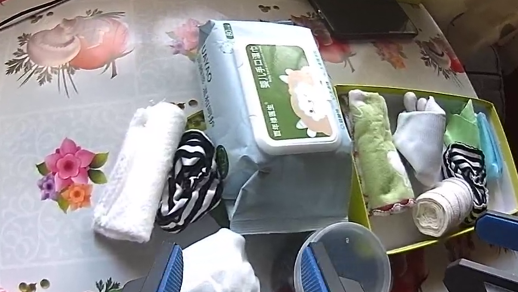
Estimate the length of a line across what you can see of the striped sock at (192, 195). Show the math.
True size ≈ 6.9 cm
Opposite edges: (182, 231), (209, 138)
Apparent size = sqrt((209 - 182)^2 + (231 - 138)^2) = 97 px
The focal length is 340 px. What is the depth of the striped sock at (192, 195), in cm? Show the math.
Depth = focal length * true size / apparent size = 340 * 6.9 / 97 = 24.2 cm
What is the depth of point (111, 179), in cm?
22.7
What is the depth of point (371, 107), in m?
0.277
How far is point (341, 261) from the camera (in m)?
0.205
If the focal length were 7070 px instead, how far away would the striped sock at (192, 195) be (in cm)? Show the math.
Depth = focal length * true size / apparent size = 7070 * 6.9 / 97 = 502.9 cm
